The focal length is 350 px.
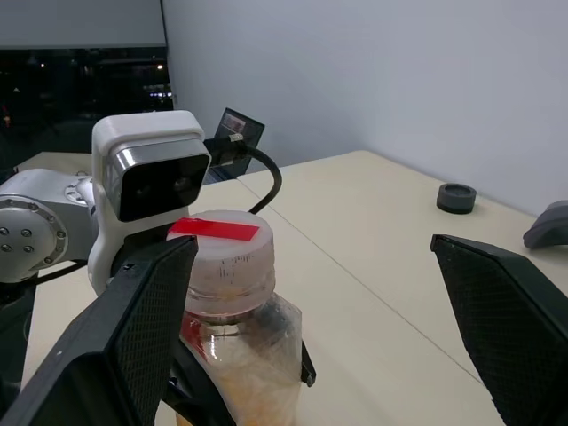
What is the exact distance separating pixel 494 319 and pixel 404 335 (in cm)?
34.2

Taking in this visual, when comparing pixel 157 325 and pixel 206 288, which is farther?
pixel 206 288

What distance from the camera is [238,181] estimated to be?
0.771m

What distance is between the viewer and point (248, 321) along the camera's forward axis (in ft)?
0.467

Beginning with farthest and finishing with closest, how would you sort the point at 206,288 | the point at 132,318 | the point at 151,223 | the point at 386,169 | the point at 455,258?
the point at 386,169, the point at 151,223, the point at 206,288, the point at 455,258, the point at 132,318

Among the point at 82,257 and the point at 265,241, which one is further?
the point at 82,257

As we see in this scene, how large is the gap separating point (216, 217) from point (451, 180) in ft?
2.441

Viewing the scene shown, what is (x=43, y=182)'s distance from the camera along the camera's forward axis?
0.238m

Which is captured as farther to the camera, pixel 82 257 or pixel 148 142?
pixel 82 257

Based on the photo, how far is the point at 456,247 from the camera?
0.295 ft

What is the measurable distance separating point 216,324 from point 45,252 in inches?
6.34

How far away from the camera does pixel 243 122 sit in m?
1.248

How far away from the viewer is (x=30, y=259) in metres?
0.232

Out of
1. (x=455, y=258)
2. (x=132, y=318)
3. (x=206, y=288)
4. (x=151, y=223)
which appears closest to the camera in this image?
(x=132, y=318)

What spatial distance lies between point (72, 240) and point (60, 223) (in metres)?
0.013

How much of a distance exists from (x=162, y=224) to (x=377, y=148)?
2.779 ft

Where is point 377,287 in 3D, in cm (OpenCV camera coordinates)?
(12.8, 9.4, 45.7)

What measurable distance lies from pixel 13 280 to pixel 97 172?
147 millimetres

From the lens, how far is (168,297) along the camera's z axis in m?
0.078

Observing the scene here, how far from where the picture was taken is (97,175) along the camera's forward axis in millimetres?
158

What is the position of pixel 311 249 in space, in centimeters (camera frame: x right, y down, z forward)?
(5.0, 5.3, 53.4)

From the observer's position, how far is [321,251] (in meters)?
0.529

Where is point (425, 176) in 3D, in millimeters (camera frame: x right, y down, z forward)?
(329, -87, 785)
